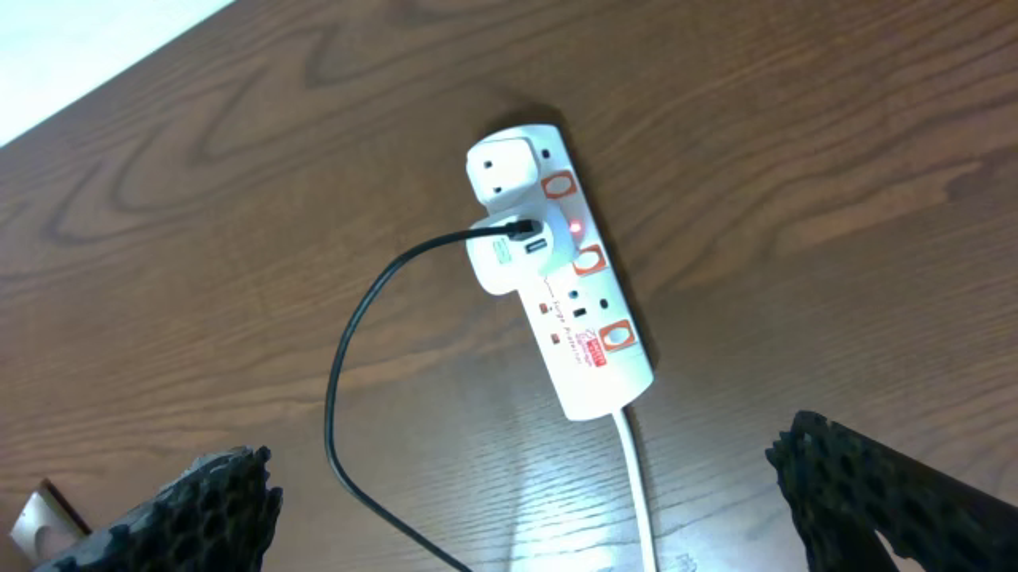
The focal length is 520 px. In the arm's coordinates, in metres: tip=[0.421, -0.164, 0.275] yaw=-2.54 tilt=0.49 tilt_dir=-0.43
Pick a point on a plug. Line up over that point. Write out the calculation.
Plug: at (517, 256)
Spot straight below the gripper: (606, 330)
Gap right in the image ≈ -0.054 m
Gap up in the image ≈ 0.048 m
Image right, in the arm's axes = (cos(yaw), sin(yaw)) = (cos(-2.54), sin(-2.54)) = (-0.824, -0.566)
Image up, in the arm's axes = (-sin(yaw), cos(yaw)) = (0.566, -0.824)
Move = gap right × image right + gap up × image up = -0.054 × (-0.824, -0.566) + 0.048 × (0.566, -0.824) = (0.072, -0.009) m
Goal = tip + move = (0.421, -0.164) + (0.072, -0.009) = (0.493, -0.173) m
Length of the move = √(0.072² + (-0.009)²) = 0.073 m
Lined up before the move (within 0.02 m)? 0.073 ≥ 0.02, so no
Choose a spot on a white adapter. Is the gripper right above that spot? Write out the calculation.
White adapter: at (549, 264)
Spot straight below the gripper: (606, 330)
Gap right in the image ≈ -0.034 m
Gap up in the image ≈ 0.044 m
Image right, in the arm's axes = (cos(yaw), sin(yaw)) = (cos(-2.54), sin(-2.54)) = (-0.824, -0.566)
Image up, in the arm's axes = (-sin(yaw), cos(yaw)) = (0.566, -0.824)
Move = gap right × image right + gap up × image up = -0.034 × (-0.824, -0.566) + 0.044 × (0.566, -0.824) = (0.053, -0.017) m
Goal = tip + move = (0.421, -0.164) + (0.053, -0.017) = (0.474, -0.181) m
Length of the move = √(0.053² + (-0.017)²) = 0.056 m
Lined up (within 0.02 m)? 0.056 ≥ 0.02, so no
